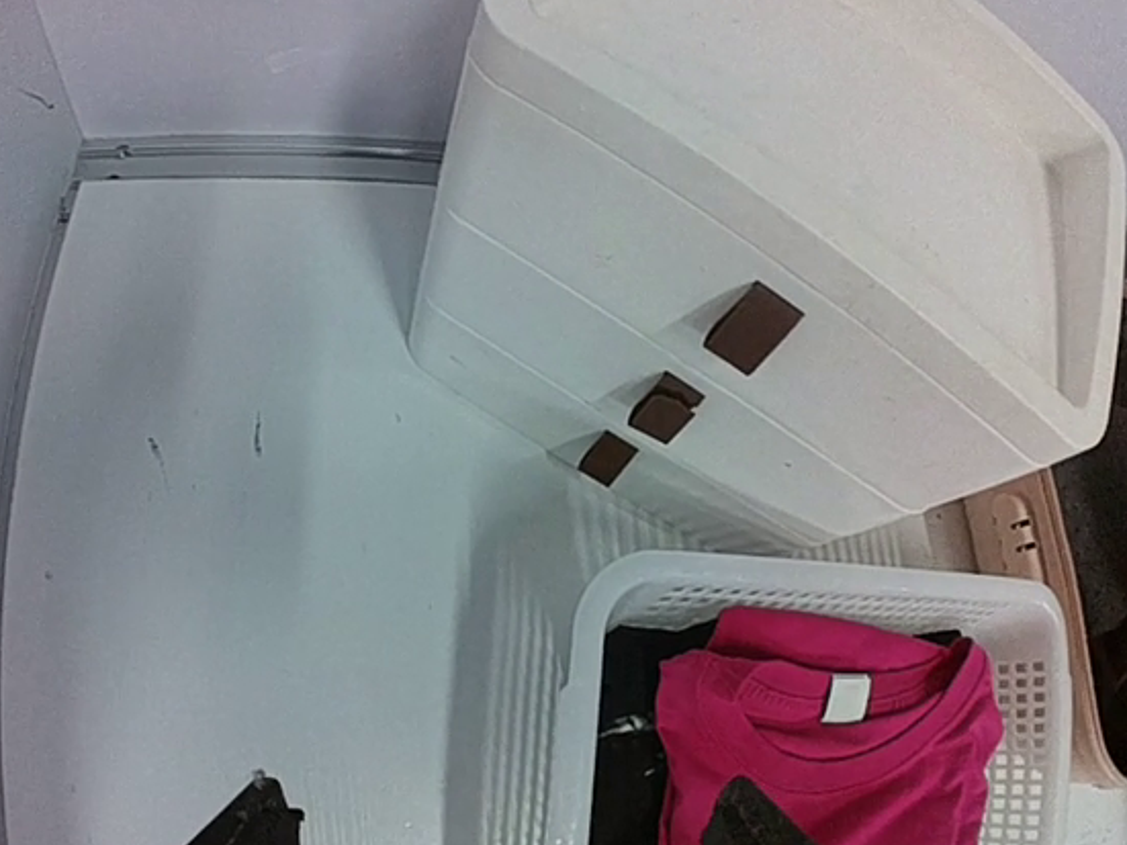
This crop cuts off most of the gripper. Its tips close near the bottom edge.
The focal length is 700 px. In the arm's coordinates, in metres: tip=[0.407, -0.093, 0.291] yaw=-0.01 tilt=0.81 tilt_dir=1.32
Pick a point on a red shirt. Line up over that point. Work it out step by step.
Red shirt: pixel (835, 768)
Going straight down, the gripper lands at: (380, 727)
Gap right in the image ≈ 0.231 m
Gap up in the image ≈ -0.031 m
Image right, in the arm's axes = (cos(yaw), sin(yaw)) = (cos(-0.01), sin(-0.01)) = (1.000, -0.010)
Image up, in the arm's axes = (-sin(yaw), cos(yaw)) = (0.010, 1.000)
Move = gap right · image right + gap up · image up = 0.231 · (1.000, -0.010) + (-0.031) · (0.010, 1.000) = (0.231, -0.033) m
Goal = tip + move = (0.407, -0.093) + (0.231, -0.033) = (0.638, -0.126) m
Length of the move = √(0.231² + (-0.033)²) = 0.233 m
Lined up already (within 0.02 m)? 0.233 ≥ 0.02, so no
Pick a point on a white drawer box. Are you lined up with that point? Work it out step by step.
White drawer box: pixel (794, 246)
Going straight down, the gripper lands at: (380, 727)
Gap right in the image ≈ 0.099 m
Gap up in the image ≈ 0.144 m
Image right, in the arm's axes = (cos(yaw), sin(yaw)) = (cos(-0.01), sin(-0.01)) = (1.000, -0.010)
Image up, in the arm's axes = (-sin(yaw), cos(yaw)) = (0.010, 1.000)
Move = gap right · image right + gap up · image up = 0.099 · (1.000, -0.010) + 0.144 · (0.010, 1.000) = (0.100, 0.143) m
Goal = tip + move = (0.407, -0.093) + (0.100, 0.143) = (0.507, 0.050) m
Length of the move = √(0.100² + 0.143²) = 0.174 m
Lined up (within 0.02 m)? 0.174 ≥ 0.02, so no
